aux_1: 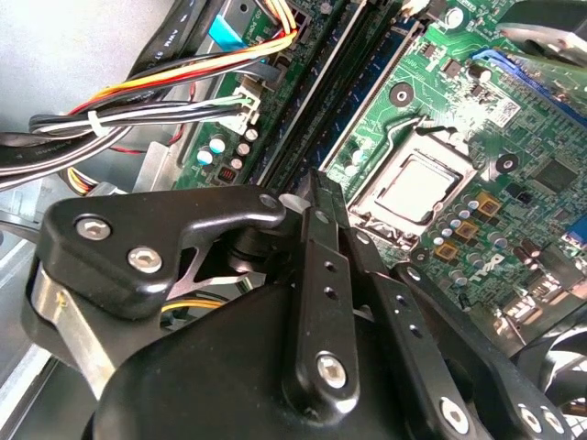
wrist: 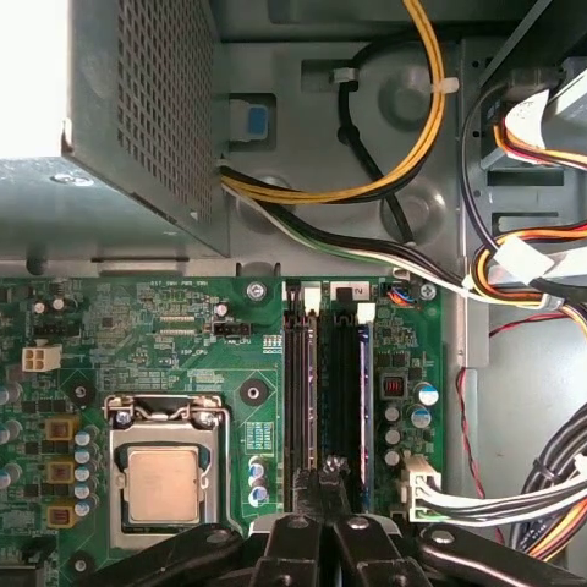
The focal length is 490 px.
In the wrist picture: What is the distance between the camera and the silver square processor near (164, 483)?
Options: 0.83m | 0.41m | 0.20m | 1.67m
0.20m
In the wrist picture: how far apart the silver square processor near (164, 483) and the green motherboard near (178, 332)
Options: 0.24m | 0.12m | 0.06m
0.06m
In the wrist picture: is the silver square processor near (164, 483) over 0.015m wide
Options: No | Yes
Yes
